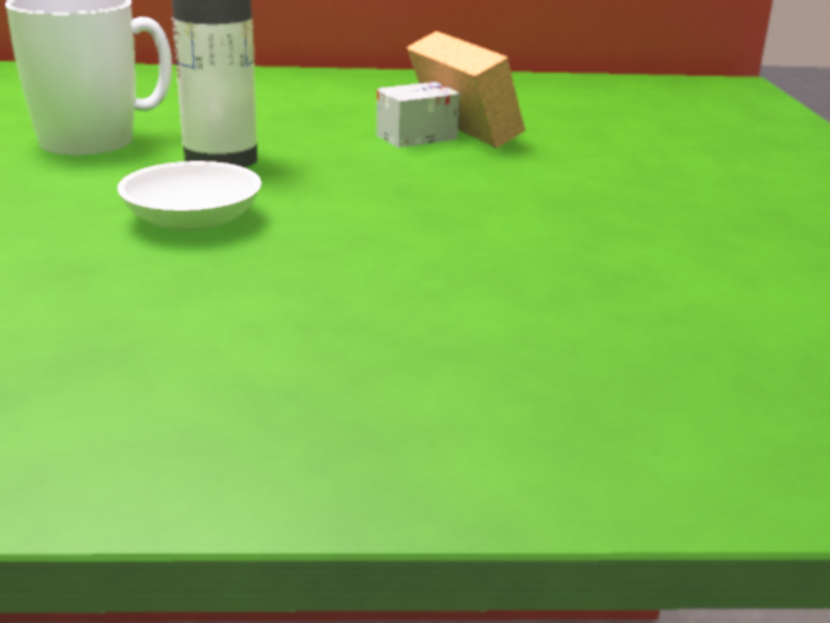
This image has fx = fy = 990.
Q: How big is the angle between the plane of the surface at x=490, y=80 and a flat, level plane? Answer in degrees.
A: 90
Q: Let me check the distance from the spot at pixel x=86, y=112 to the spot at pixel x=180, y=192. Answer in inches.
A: 5.6
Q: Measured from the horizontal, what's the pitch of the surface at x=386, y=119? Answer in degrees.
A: 90
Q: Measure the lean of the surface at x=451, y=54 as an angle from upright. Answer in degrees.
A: 68
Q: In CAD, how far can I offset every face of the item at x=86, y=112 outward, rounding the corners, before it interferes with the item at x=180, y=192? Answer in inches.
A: 4.9
